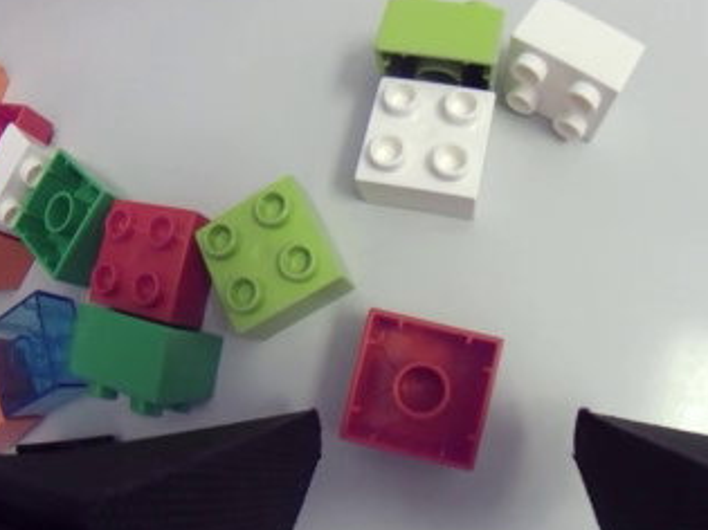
Of the two, the surface at column 648, row 492 and the surface at column 693, row 252, the farther is the surface at column 693, row 252.
From the surface at column 165, row 281 to the surface at column 648, row 492 it is 12.3 cm.
Seen from the camera, the surface at column 309, row 387 lies further off than the surface at column 448, row 342 by about 2.3 cm.
Looking through the camera, the surface at column 531, row 252 is about 13.5 cm away.
Looking at the surface at column 165, row 281 and the surface at column 144, row 160, the one further back is the surface at column 144, row 160.
Taking depth into account, the surface at column 309, row 387 and the surface at column 693, row 252 are 11.8 cm apart.
